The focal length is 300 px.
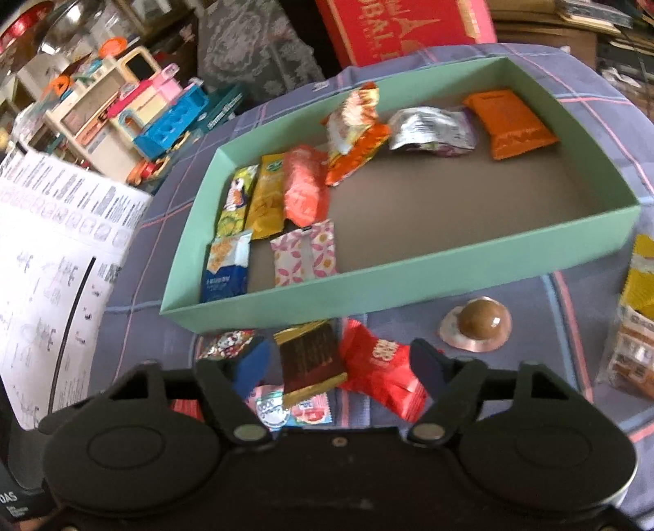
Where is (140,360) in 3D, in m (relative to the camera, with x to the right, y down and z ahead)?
(-0.239, 0.110, 0.299)

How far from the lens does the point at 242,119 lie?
521mm

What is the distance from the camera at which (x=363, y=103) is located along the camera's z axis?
0.898 feet

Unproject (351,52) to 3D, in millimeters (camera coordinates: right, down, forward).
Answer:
(28, -457, 522)

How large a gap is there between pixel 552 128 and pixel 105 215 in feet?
2.541

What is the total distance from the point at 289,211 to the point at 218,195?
13.0 cm

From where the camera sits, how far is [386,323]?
0.214 metres

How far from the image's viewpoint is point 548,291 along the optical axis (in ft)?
0.573

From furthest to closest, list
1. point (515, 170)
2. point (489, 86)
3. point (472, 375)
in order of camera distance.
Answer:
point (489, 86) > point (515, 170) > point (472, 375)

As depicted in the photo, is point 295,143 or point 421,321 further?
point 295,143

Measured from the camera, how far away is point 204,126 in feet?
2.562

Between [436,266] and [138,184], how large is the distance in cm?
89.1

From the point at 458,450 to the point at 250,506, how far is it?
0.129ft

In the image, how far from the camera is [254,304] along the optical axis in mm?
208

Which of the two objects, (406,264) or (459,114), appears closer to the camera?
(406,264)

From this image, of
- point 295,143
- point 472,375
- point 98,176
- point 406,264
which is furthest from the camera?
point 98,176

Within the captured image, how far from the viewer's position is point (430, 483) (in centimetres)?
4.1

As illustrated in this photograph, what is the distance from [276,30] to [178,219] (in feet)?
2.421

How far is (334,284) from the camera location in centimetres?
18.7

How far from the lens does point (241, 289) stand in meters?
0.275

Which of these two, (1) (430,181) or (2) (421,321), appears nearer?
(2) (421,321)

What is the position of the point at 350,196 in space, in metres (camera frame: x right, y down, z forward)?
(0.012, -0.070, 0.288)

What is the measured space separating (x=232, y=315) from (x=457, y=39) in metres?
0.628
